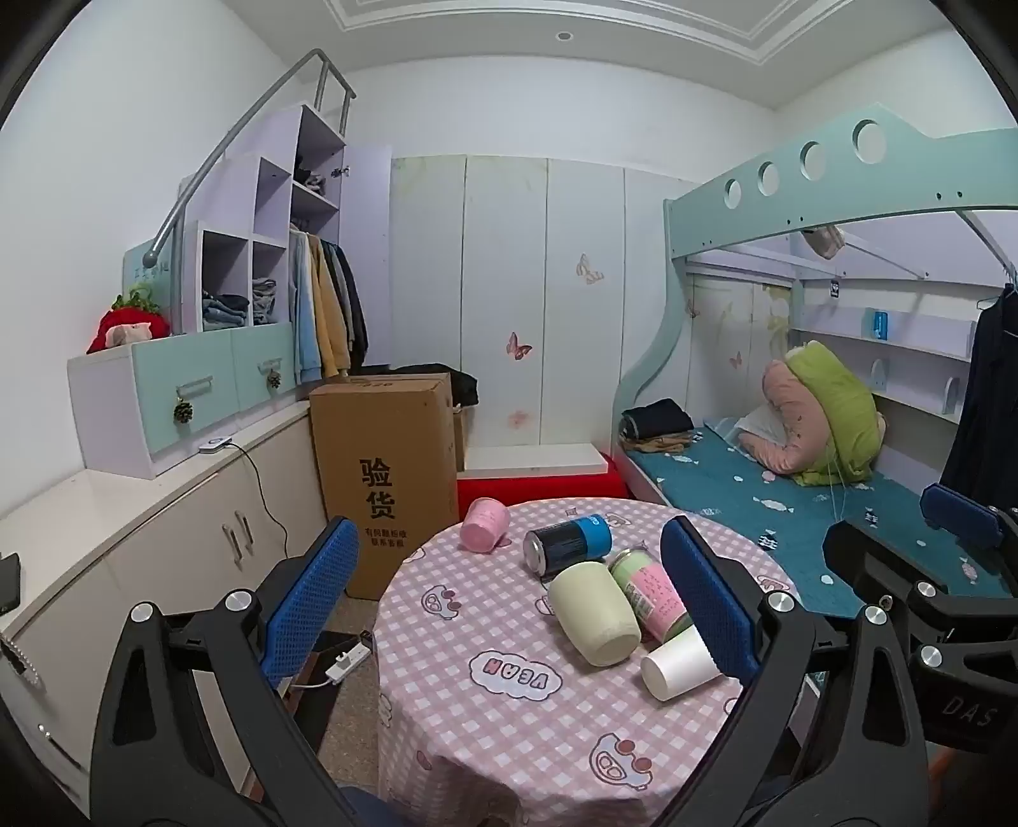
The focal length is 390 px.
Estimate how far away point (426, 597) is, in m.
0.457
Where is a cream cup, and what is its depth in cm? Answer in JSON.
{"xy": [595, 614], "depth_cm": 34.4}
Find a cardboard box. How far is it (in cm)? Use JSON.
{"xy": [389, 478], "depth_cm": 121.8}
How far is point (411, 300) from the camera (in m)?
1.779
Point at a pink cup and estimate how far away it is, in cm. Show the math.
Position in the image: (485, 523)
Opposite edges: (471, 551), (497, 500)
Size in pixels = √((497 − 471)² + (551 − 500)²) = 57 px
Physical size ≈ 8.8 cm
Depth = focal length × physical size ÷ size in pixels = 390 × 8.8 ÷ 57 = 60.2 cm
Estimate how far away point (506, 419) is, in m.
1.943
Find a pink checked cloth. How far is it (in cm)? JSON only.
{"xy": [509, 732], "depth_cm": 26.1}
